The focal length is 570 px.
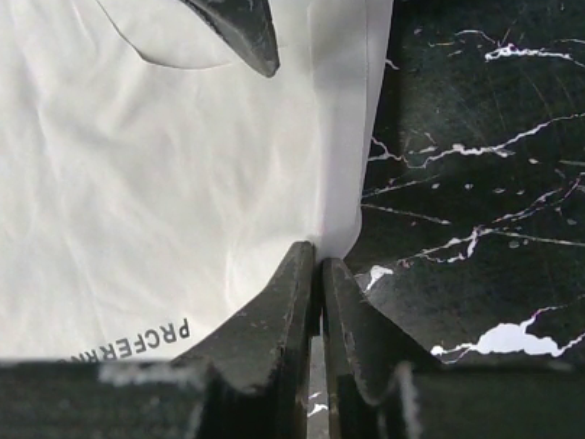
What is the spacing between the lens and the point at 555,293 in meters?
0.192

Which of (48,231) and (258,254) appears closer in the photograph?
(258,254)

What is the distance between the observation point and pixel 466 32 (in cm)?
19.0

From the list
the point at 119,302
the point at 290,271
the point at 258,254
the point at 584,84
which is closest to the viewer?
the point at 290,271

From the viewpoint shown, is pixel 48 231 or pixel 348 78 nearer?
pixel 348 78

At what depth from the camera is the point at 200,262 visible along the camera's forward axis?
22.9 cm

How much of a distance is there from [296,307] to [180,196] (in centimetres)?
13.2

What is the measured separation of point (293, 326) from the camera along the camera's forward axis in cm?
9.8

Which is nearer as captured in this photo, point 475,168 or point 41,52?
point 475,168

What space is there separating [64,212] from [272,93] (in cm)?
10.4

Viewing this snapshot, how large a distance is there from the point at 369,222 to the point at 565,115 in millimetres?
77

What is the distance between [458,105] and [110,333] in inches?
6.62

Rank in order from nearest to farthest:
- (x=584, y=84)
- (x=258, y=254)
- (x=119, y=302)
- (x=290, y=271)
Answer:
(x=290, y=271)
(x=584, y=84)
(x=258, y=254)
(x=119, y=302)

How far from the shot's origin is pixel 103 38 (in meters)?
0.229

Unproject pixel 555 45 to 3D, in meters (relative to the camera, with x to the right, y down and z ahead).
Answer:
(0.088, -0.058, 0.183)

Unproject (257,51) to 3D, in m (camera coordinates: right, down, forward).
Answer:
(-0.009, -0.043, 0.144)

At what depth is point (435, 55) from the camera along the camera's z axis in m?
0.194

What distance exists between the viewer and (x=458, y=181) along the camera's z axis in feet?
0.647

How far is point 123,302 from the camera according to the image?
240mm

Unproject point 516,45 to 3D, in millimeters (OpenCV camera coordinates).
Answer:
(76, -59, 186)

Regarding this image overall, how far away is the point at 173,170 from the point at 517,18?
13.9cm

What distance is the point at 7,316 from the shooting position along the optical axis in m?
0.259

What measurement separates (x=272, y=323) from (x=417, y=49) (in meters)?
0.134
